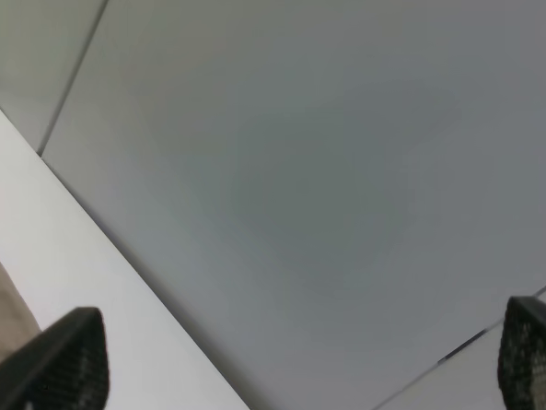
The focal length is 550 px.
Prompt: After a 40 cm push forward along its pointing axis, is the end effector still shy of the point @ (4,323)? (yes/no)
Response: no

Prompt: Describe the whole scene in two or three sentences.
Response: A smooth, plain grey surface fills most of the view, with narrow seams near the upper left and lower right. A white band runs diagonally along the lower left, with a small patch of brown beyond it. Dark, blurry gripper tips show at the two bottom corners.

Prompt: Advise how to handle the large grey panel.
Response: Touch it gently with the fingertips and avoid scraping its smooth face.

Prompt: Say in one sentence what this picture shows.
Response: It is a tilted close-up of plain grey panels beside a white strip, with the dark tips of a gripper at the lower edges.

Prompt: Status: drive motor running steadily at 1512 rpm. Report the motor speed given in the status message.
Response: 1512 rpm

Prompt: Say whether the arm needs to shift left or right to align with the point @ (4,323).
Response: left

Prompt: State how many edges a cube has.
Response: A cube has twelve edges.

